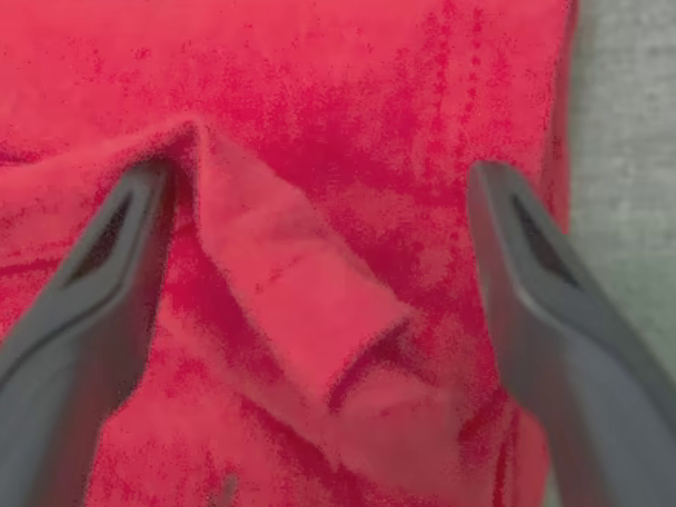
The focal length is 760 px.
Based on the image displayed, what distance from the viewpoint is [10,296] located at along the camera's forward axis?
13.8cm

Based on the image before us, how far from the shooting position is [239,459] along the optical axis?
0.404ft

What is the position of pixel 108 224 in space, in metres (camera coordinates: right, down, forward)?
(-0.028, -0.004, 0.092)

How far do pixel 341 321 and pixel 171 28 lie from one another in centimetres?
6.3

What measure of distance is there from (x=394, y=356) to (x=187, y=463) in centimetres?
4.0

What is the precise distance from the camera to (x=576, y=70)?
115 mm

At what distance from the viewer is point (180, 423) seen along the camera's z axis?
0.416ft

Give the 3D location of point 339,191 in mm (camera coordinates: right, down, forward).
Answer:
(0, -10, 123)

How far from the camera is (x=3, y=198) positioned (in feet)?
0.422

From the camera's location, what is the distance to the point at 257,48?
124mm

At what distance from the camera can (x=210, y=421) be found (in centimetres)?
12.5

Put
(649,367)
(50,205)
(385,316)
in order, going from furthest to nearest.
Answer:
(50,205)
(385,316)
(649,367)

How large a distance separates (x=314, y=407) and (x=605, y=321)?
1.88 inches

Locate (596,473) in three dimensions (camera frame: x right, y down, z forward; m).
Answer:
(0.023, 0.019, 0.072)

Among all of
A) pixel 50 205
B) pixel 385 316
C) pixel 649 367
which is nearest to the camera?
pixel 649 367

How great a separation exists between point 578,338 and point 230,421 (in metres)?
0.064

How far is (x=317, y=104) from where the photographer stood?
0.396ft

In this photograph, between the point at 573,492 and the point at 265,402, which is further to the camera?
the point at 265,402

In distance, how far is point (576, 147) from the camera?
0.115m

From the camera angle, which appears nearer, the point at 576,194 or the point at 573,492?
the point at 573,492

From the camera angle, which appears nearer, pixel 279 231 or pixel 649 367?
pixel 649 367

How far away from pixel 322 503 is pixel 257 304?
0.108ft

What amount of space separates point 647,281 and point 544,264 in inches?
1.09
